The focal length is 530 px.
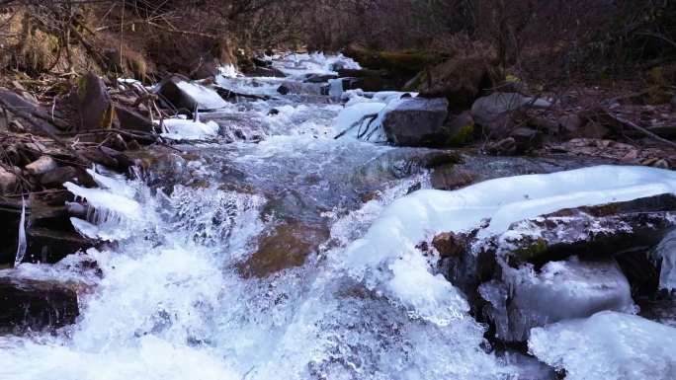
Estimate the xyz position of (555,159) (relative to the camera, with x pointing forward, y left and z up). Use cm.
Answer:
(500, -208, 29)

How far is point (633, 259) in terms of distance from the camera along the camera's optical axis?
306cm

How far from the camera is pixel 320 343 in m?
2.59

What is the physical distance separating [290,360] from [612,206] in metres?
2.04

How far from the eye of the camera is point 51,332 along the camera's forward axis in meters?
2.75

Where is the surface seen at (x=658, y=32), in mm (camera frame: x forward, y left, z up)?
(6008, -3667, 1808)

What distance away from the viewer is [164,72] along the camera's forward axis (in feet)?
30.1

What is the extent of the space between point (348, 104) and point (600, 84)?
364 cm

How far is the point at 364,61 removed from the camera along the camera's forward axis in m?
11.3

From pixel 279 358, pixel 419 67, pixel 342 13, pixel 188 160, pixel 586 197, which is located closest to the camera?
pixel 279 358

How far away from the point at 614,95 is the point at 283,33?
10.7 meters

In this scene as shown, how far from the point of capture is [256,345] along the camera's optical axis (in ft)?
8.94

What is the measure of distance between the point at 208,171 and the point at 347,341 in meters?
2.45

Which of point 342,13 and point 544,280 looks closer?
point 544,280

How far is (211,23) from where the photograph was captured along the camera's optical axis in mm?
11266

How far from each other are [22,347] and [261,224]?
5.35 feet

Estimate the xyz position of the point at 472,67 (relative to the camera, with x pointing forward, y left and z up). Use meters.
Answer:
(6.66, -1.71, 1.55)

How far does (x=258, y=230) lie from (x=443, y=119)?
3.00 metres

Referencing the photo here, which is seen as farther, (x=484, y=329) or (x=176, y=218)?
(x=176, y=218)

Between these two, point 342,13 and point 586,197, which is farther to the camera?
point 342,13

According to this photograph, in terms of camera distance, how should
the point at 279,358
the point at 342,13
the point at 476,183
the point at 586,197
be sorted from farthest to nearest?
the point at 342,13 → the point at 476,183 → the point at 586,197 → the point at 279,358

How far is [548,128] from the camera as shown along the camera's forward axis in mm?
5723

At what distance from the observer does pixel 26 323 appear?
2.74 m
